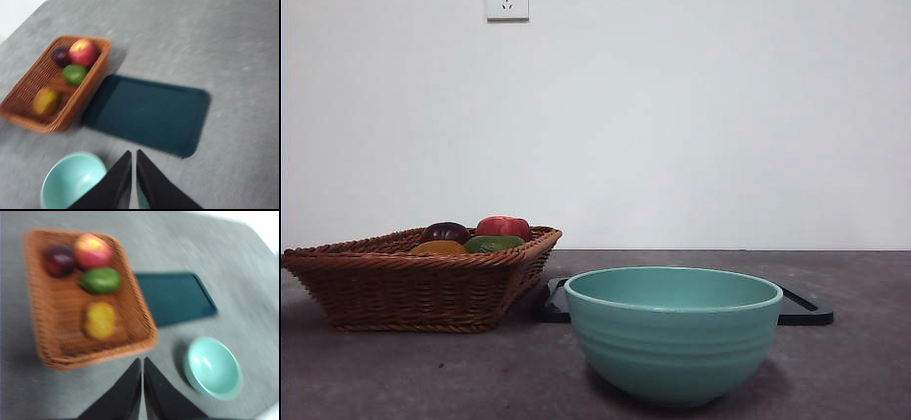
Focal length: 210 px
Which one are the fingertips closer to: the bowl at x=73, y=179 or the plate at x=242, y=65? I'd say the bowl.
